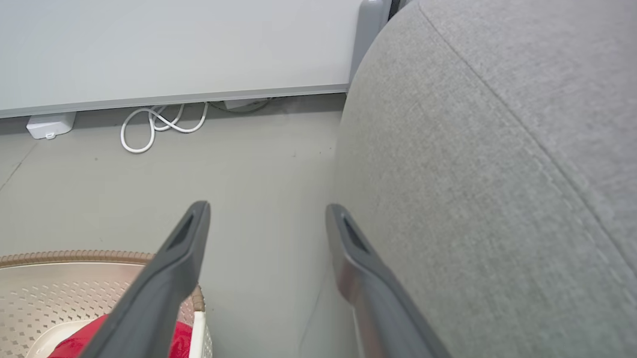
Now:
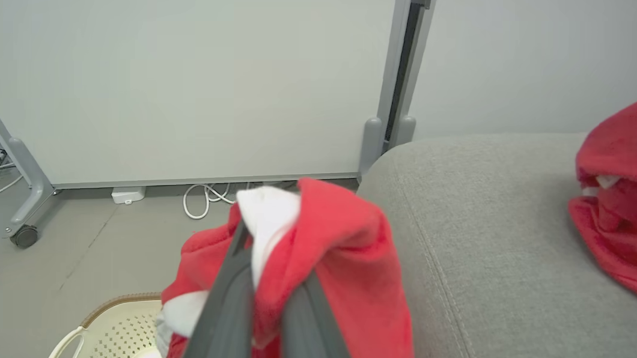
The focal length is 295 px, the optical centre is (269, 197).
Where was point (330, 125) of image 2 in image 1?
[311, 9]
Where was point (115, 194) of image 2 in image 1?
[31, 125]
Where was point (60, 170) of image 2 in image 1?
out of view
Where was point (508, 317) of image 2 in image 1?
out of view
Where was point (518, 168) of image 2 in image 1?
out of view
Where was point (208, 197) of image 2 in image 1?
[154, 126]
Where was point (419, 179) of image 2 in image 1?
[487, 18]
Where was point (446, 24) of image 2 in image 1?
out of view
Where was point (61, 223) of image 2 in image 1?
out of view
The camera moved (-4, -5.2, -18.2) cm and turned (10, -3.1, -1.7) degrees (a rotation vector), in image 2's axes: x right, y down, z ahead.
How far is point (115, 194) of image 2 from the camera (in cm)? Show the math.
Match in image 1: (31, 125)
Lens distortion: too large to triangulate
Depth ≈ 90.5 cm
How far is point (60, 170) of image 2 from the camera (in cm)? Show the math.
Match in image 1: out of view, so can't triangulate
Depth ≈ 85.2 cm
